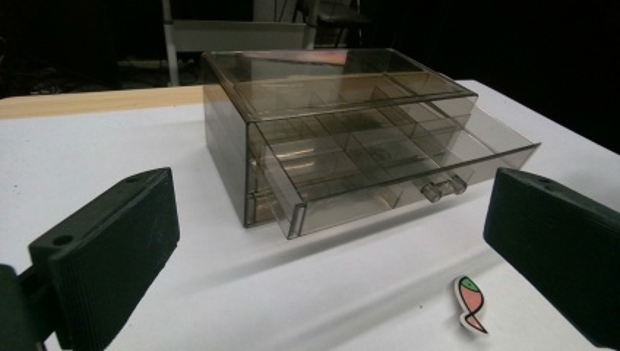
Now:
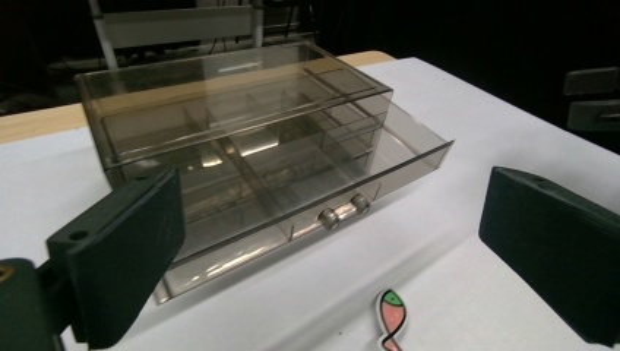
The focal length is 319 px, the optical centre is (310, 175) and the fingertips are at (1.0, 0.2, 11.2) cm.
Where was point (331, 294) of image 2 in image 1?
[410, 272]
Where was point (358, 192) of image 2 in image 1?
[456, 173]
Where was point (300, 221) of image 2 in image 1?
[406, 190]
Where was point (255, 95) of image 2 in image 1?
[346, 87]
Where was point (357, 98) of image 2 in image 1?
[438, 99]
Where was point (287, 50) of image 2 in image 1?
[370, 53]
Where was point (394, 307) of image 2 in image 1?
[472, 291]
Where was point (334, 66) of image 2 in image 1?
[416, 70]
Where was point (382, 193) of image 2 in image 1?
[470, 182]
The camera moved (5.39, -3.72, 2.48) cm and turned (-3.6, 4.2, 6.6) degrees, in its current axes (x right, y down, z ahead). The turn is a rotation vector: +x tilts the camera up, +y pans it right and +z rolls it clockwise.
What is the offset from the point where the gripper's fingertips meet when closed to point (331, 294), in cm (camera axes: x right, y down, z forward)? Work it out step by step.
Same point in image 1: (410, 272)
Lens distortion: small
Without the rotation = (410, 272) rotated by (3.6, -4.2, -6.6) degrees = (392, 238)
Shift in x = 392 - 331 = 61 px
Pixels from centre = 392 - 310 = 82 px
Depth = (focal length * move right - pixels from centre * move ahead) / shift = (319 * 5.39 - 82 * 2.48) / 61 = (1719.41 - 203.36) / 61 = 1516.05 / 61 = 24.9 cm
Right of the camera = (x - centre x) * depth / focal length = (331 - 310) * 24.9 / 319 = 1.6 cm
Down from the camera = (y - centre y) * depth / focal length = (294 - 175) * 24.9 / 319 = 9.3 cm
Offset = (right, down, depth) - fingertips = (1.6, 9.3, 24.9) - (1.0, 0.2, 11.2) = (0.6, 9.1, 13.7) cm
Would closing now pinch that exact spot? no
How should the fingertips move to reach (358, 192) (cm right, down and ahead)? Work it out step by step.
Same point in image 1: (456, 173)
Lens distortion: small
Without the rotation = (456, 173) rotated by (3.6, -4.2, -6.6) degrees = (427, 138)
Shift in x = 427 - 358 = 69 px
Pixels from centre = 427 - 310 = 117 px
Depth = (focal length * move right - pixels from centre * move ahead) / shift = (319 * 5.39 - 117 * 2.48) / 69 = (1719.41 - 290.16) / 69 = 1429.25 / 69 = 20.7 cm
Right of the camera = (x - centre x) * depth / focal length = (358 - 310) * 20.7 / 319 = 3.1 cm
Down from the camera = (y - centre y) * depth / focal length = (192 - 175) * 20.7 / 319 = 1.1 cm
Offset = (right, down, depth) - fingertips = (3.1, 1.1, 20.7) - (1.0, 0.2, 11.2) = (2.1, 0.9, 9.5) cm
Would closing now pinch that exact spot? no
